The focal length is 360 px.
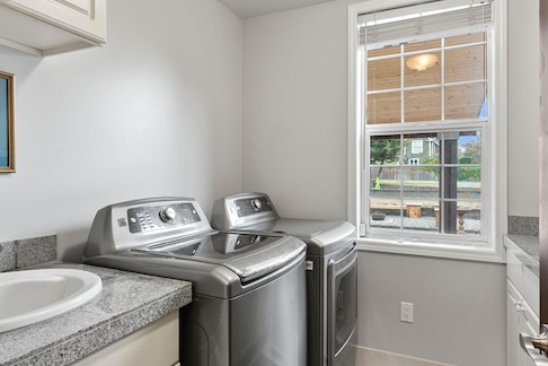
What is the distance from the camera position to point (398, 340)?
2.40 meters

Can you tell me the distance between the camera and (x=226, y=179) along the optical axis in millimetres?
2669

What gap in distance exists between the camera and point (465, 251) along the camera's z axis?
2237 millimetres

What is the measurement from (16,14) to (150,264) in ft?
2.88

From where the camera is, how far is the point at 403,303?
239cm

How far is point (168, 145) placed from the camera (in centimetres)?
209

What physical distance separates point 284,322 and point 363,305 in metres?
1.21

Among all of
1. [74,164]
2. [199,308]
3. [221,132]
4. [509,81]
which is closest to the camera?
[199,308]

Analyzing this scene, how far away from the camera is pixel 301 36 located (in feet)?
8.79

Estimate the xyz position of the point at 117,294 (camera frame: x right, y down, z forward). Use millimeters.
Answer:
(-457, 324, 1034)

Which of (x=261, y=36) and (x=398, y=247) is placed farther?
(x=261, y=36)

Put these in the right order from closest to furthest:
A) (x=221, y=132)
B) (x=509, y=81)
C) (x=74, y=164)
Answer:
(x=74, y=164), (x=509, y=81), (x=221, y=132)

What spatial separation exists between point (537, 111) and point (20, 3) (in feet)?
8.11

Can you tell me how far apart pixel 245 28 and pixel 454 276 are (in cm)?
232

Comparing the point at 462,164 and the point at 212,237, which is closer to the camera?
the point at 212,237

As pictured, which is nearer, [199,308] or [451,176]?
[199,308]

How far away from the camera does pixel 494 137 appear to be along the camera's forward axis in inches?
87.4

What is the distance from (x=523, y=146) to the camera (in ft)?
7.04

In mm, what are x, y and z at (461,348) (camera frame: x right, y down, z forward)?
(1138, 1006, 2260)

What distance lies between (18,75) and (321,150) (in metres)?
1.85

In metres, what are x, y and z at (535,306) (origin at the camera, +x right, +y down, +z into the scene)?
(1.06, 0.50, 1.53)

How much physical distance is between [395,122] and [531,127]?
0.76 meters

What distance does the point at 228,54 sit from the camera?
8.89 feet
